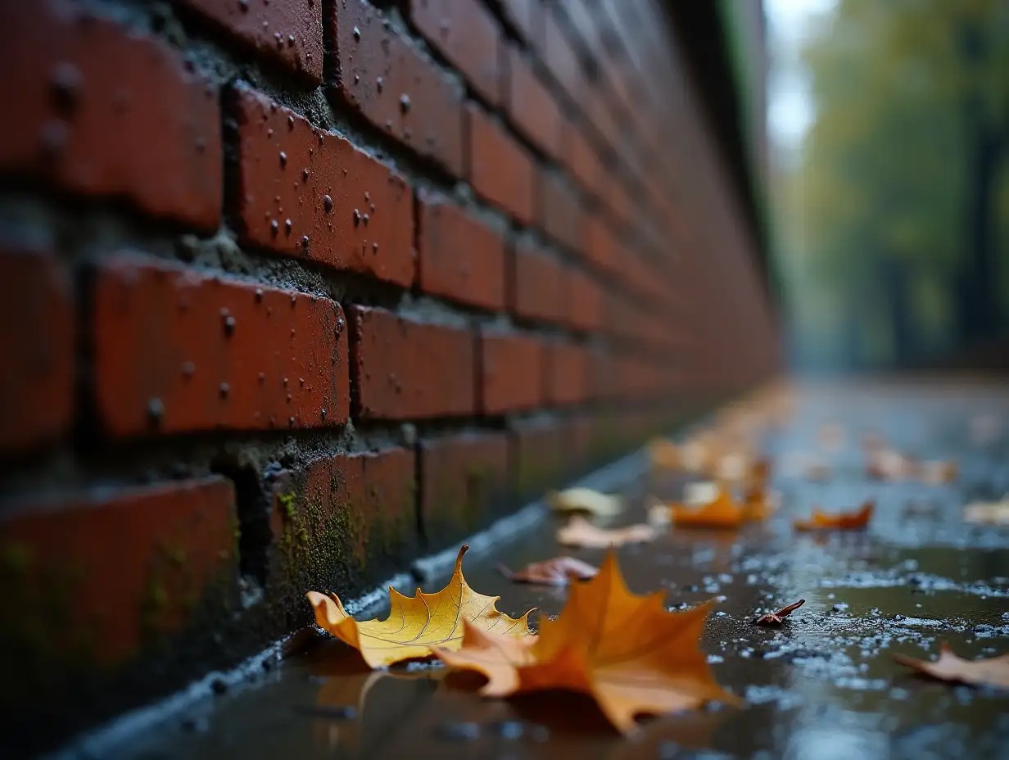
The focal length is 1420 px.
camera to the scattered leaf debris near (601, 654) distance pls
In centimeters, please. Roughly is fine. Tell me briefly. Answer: 64 centimetres or so.
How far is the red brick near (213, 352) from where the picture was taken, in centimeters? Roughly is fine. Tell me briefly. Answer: Roughly 65 centimetres.
